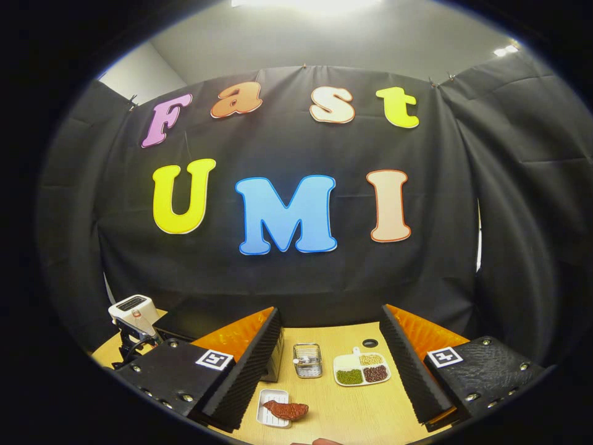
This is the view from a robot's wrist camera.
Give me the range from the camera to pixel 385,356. I'd say 39.7 centimeters.
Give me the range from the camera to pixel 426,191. I'd say 59.9 centimeters.
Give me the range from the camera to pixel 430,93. I'd say 57.1 centimeters.
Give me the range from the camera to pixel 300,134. I'd say 63.0 centimeters.
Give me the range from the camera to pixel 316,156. I'd say 62.8 centimeters.
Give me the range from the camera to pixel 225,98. I'd say 63.8 centimeters.
